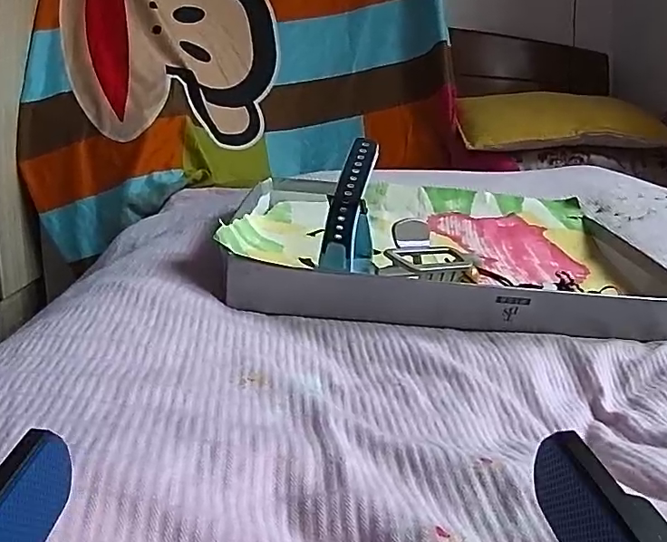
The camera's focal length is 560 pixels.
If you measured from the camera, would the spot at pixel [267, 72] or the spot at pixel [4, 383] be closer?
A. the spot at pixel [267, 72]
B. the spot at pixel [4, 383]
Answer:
B
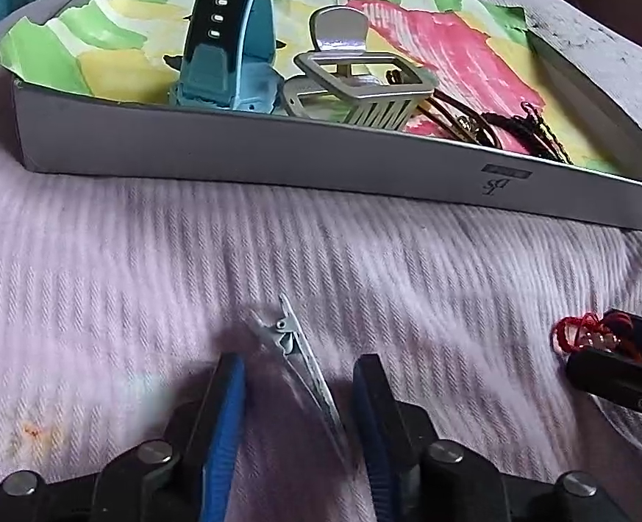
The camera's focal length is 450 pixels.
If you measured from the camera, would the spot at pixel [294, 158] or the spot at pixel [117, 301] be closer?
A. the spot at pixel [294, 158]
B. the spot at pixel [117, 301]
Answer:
B
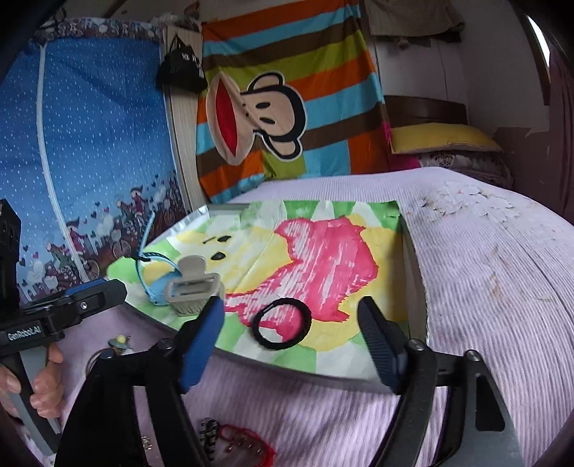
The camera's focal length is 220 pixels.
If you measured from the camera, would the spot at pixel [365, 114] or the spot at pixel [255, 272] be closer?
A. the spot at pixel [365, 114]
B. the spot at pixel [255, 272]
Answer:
B
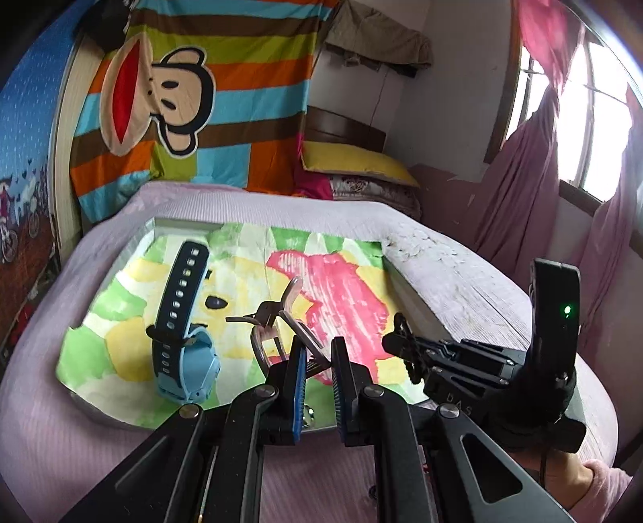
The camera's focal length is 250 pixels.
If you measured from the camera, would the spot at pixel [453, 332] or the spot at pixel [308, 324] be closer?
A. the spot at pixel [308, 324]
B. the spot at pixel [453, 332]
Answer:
A
